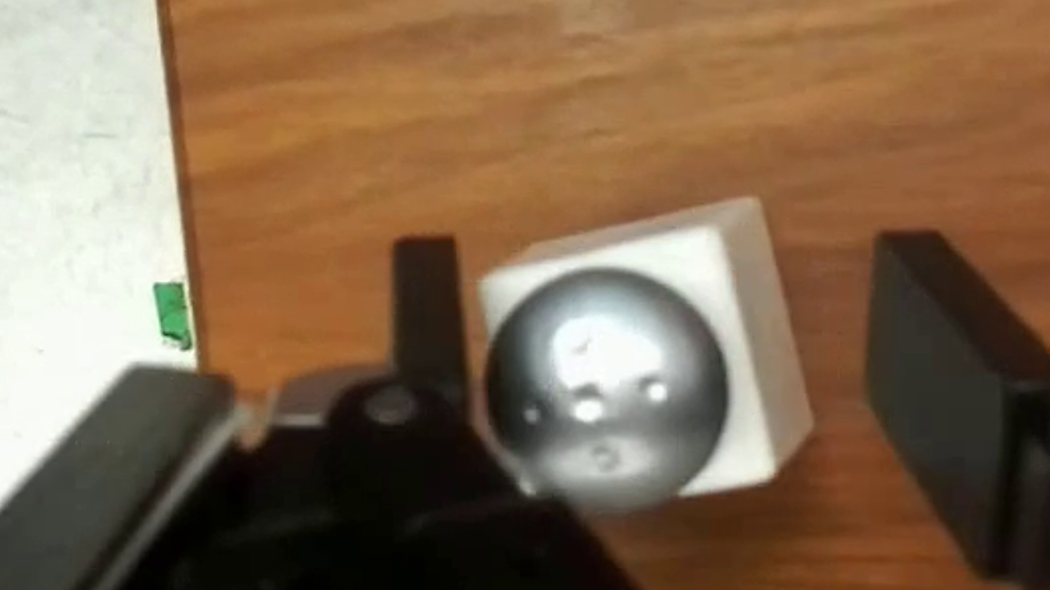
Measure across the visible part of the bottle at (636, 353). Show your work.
Physical size ≈ 3.0 cm
Opposite edges: (609, 230), (669, 497)
Size in pixels = √((669 - 609)² + (497 - 230)²) = 274 px
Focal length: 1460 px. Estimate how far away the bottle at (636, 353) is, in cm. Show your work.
Distance = focal length × physical size / size in pixels = 1460 × 3.0 / 274 = 16.0 cm
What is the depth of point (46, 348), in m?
1.057
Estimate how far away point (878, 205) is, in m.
0.216
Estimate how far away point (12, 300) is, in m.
1.066
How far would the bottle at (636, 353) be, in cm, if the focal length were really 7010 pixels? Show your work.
Distance = focal length × physical size / size in pixels = 7010 × 3.0 / 274 = 76.8 cm
